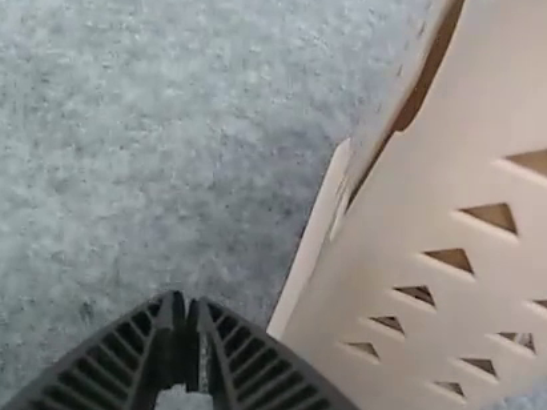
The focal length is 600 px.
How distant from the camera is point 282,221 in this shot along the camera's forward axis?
257 mm

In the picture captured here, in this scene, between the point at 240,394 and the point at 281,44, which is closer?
the point at 240,394

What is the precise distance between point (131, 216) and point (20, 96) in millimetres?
86

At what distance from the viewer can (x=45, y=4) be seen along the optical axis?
32.3cm

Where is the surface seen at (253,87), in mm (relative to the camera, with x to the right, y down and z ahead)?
(-10, -61, 313)

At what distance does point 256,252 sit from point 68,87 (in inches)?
4.90

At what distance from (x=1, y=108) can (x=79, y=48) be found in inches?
2.30

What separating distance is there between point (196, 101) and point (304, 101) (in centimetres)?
5.6

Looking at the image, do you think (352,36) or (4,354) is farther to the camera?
(352,36)

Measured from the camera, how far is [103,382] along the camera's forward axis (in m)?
0.102

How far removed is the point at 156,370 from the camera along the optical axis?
11.5 cm

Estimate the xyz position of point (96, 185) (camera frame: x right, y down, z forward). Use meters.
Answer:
(-0.074, -0.008, 0.248)

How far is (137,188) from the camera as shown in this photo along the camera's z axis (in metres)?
0.252

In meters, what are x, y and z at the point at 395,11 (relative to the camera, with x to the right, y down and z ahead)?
(0.076, -0.121, 0.390)

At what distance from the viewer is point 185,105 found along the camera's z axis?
11.50 inches

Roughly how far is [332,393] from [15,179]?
18.5 cm

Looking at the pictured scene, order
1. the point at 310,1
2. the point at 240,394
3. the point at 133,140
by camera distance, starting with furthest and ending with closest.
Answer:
the point at 310,1 > the point at 133,140 > the point at 240,394

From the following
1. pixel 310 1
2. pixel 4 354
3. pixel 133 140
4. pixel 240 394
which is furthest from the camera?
pixel 310 1

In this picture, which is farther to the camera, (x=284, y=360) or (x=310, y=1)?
(x=310, y=1)

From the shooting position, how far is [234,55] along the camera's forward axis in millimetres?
328

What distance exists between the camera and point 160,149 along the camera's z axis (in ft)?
0.883

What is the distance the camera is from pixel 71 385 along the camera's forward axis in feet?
0.327

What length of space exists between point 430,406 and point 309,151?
0.466 feet
